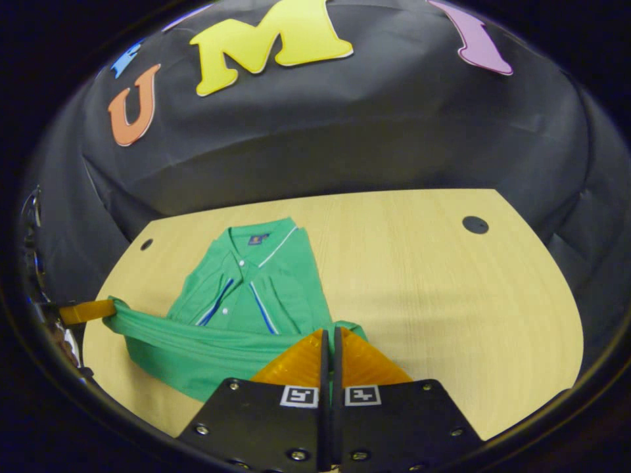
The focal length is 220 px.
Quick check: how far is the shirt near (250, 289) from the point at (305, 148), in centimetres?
33 cm.
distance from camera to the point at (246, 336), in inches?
8 in.
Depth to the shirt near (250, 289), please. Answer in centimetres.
29 cm.
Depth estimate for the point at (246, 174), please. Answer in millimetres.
466 mm.
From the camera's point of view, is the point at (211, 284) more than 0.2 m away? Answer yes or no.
Yes.
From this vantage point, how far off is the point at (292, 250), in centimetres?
35 cm.
